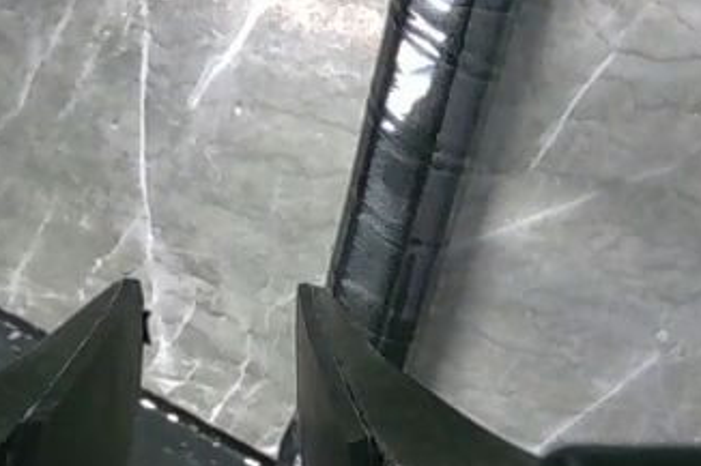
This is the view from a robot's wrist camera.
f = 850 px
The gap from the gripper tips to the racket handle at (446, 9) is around 7.4 centimeters.
